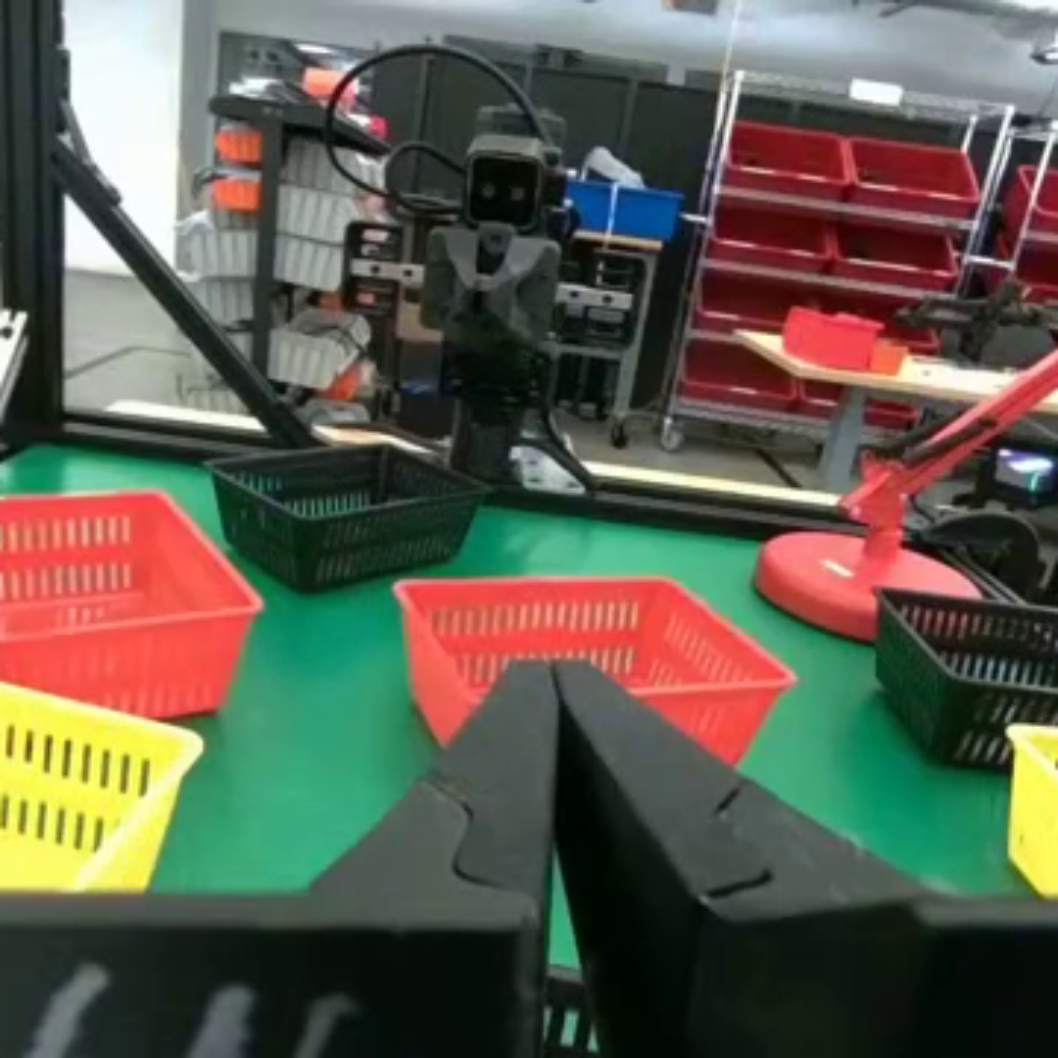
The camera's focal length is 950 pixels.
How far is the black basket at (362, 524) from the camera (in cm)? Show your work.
True span ≈ 15.8 cm
Opposite edges: (224, 528), (479, 504)
Apparent span = sqrt((479 - 224)^2 + (528 - 504)^2) = 256 px
Distance = focal length * true span / apparent span = 950 * 15.8 / 256 = 58.6 cm
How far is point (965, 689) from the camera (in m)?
0.432
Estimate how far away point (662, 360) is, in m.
4.118
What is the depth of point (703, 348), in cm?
392.5
